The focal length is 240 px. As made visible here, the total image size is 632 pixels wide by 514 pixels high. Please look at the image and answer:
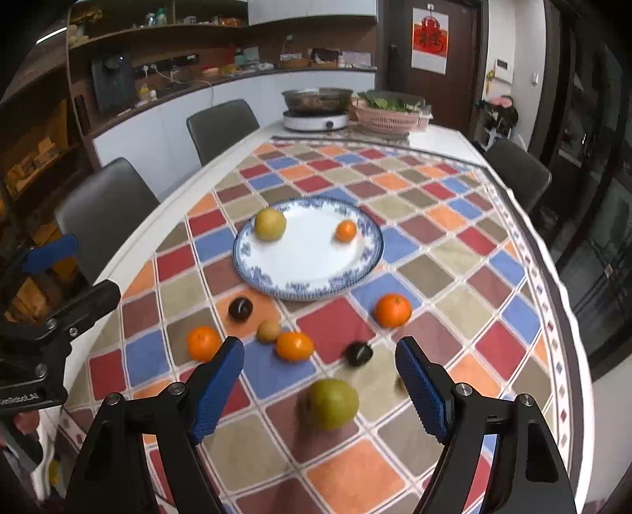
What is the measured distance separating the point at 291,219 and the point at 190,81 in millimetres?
1479

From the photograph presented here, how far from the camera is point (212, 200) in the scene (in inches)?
18.16

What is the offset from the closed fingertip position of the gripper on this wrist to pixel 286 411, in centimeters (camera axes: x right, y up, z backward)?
(-3.3, -9.6, -7.6)

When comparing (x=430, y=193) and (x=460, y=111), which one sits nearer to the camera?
(x=430, y=193)

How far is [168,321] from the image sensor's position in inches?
10.69

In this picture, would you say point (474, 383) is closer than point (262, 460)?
No

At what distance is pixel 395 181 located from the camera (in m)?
0.493

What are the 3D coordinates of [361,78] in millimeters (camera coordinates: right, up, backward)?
(316, 1477, -1408)

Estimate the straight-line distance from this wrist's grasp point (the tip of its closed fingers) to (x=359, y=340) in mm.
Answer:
138

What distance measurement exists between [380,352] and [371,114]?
2.312 ft

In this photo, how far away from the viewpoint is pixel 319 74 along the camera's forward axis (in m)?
1.437

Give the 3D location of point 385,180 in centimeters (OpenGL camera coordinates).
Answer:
(14.4, 20.4, -49.7)

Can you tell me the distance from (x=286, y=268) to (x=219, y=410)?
25.2 cm

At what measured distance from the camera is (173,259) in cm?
34.7

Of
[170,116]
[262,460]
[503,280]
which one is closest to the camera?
[262,460]

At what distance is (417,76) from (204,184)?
2.217 meters

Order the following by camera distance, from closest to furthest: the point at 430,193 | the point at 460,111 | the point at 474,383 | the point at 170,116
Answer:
the point at 474,383 → the point at 430,193 → the point at 170,116 → the point at 460,111

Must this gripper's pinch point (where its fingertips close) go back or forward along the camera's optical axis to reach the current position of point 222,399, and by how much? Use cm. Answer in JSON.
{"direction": "back", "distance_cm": 4.5}

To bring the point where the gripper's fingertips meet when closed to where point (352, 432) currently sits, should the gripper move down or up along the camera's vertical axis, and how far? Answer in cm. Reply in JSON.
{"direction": "down", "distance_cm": 11.2}

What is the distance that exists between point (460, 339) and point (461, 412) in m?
0.224

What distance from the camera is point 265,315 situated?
279mm

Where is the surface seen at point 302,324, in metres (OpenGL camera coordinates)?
(-0.019, -0.059, -0.270)

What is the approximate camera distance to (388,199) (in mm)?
441

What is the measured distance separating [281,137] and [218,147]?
27.9 centimetres

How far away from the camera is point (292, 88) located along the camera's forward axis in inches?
61.18

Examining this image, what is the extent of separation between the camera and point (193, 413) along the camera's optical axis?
0.206 ft
